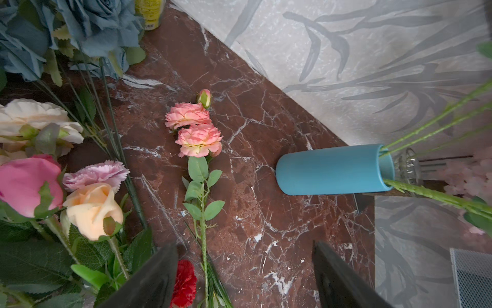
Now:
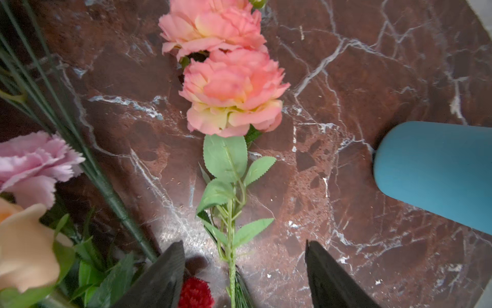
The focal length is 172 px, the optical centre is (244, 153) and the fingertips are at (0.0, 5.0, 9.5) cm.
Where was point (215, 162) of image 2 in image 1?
[193, 171]
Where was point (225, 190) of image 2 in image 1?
[197, 187]
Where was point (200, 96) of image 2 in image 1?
[187, 140]
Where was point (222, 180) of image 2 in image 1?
[196, 181]
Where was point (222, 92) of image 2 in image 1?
[198, 137]
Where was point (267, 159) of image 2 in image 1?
[218, 171]
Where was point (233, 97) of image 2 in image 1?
[202, 139]
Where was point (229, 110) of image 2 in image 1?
[200, 145]
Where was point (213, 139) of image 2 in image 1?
[192, 158]
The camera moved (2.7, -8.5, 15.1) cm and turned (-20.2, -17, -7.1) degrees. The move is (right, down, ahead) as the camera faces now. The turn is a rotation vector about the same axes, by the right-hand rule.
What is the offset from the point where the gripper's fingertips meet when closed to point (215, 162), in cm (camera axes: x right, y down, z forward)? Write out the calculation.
In image 1: (193, 171)
Lens distortion: small
Corrected for the turn = (193, 171) rotated by (20.2, 17, 7.1) degrees = (247, 106)
Parallax in y = 106 − 162 = -56 px
Pixels from centre = 106 − 153 = -47 px
Depth = (focal length × move down − pixels from centre × move ahead) ÷ parallax = (172 × (-8.5) − (-47) × 15.1) ÷ (-56) = (-1462 − (-709.7)) ÷ (-56) = -752.3 ÷ (-56) = 13.4 cm
Right of the camera = (x − centre x) × depth ÷ focal length = (215 − 244) × 13.4 ÷ 172 = -2.3 cm
Down from the camera = (y − centre y) × depth ÷ focal length = (162 − 153) × 13.4 ÷ 172 = 0.7 cm
From the fingertips = (right, down, depth) − fingertips = (-2.3, 0.7, 13.4) − (0.0, 5.0, 9.5) = (-2.3, -4.3, 3.9) cm
Is that point where the fingertips would close? no
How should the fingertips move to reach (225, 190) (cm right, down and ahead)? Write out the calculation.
In image 1: (197, 187)
Lens distortion: small
Corrected for the turn = (197, 187) rotated by (20.2, 17, 7.1) degrees = (250, 123)
Parallax in y = 123 − 190 = -67 px
Pixels from centre = 123 − 153 = -30 px
Depth = (focal length × move down − pixels from centre × move ahead) ÷ parallax = (172 × (-8.5) − (-30) × 15.1) ÷ (-67) = (-1462 − (-453)) ÷ (-67) = -1009 ÷ (-67) = 15.1 cm
Right of the camera ≈ -1.7 cm
Down from the camera ≈ 3.1 cm
From the fingertips = (right, down, depth) − fingertips = (-1.7, 3.1, 15.1) − (0.0, 5.0, 9.5) = (-1.7, -1.9, 5.6) cm
Is that point where the fingertips would close? no
